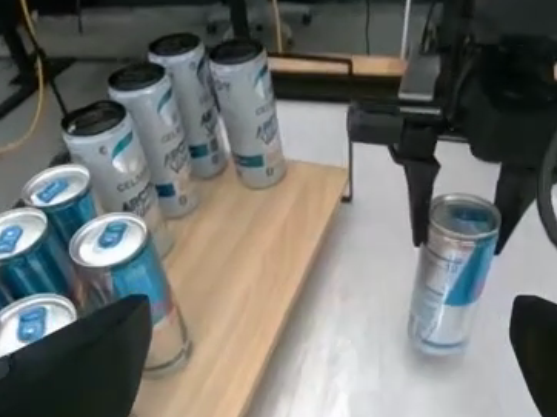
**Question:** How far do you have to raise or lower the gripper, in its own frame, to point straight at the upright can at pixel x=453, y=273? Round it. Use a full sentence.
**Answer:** The gripper's vertical error to the upright can at pixel x=453, y=273, expressed in its own frame, is 0.10 m down.

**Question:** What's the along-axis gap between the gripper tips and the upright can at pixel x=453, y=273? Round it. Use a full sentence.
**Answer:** In the pointing direction, the distance still to close between the jaws and the upright can at pixel x=453, y=273 is 0.23 m.

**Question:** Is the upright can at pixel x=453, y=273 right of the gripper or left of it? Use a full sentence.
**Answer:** Horizontally, the upright can at pixel x=453, y=273 is offset from the gripper to the right.

